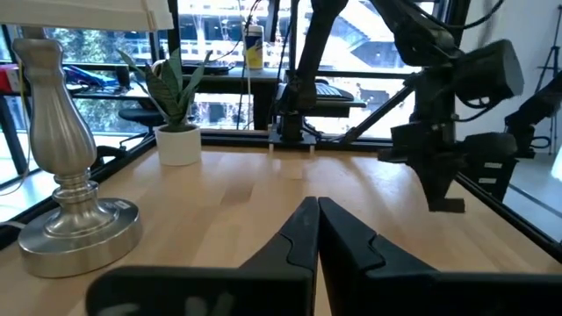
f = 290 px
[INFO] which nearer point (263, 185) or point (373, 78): point (263, 185)
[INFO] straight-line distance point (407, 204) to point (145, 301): 20.5 inches
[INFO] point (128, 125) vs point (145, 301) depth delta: 128.1 inches
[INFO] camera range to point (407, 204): 19.5 inches
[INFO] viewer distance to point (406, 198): 20.4 inches
